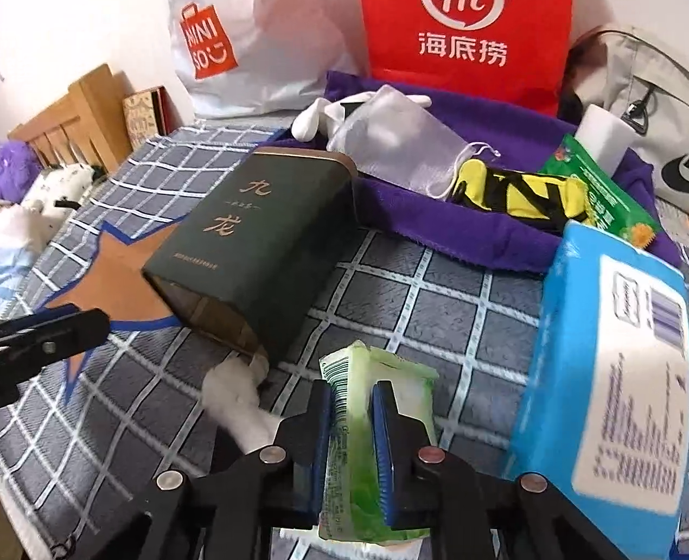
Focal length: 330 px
depth reading for the point at (361,402):
0.111 metres.
the point at (554,179) vs the point at (597,352) closest:
The point at (597,352).
which nearer the point at (154,163) vs the point at (444,284):
The point at (444,284).
